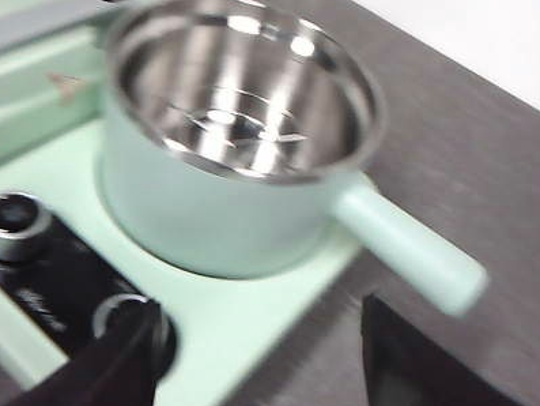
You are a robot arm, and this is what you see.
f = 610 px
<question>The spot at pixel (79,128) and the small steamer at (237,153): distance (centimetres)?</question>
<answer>My estimate is 10 cm.</answer>
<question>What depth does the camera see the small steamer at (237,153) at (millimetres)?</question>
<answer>I'd estimate 381 mm.</answer>
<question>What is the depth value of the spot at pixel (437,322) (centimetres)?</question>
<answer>Around 44 cm.</answer>
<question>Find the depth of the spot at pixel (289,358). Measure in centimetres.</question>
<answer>Estimated at 39 cm.</answer>
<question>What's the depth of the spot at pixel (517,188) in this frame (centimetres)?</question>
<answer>It's about 57 cm away.</answer>
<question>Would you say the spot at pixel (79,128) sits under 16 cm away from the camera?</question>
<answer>no</answer>
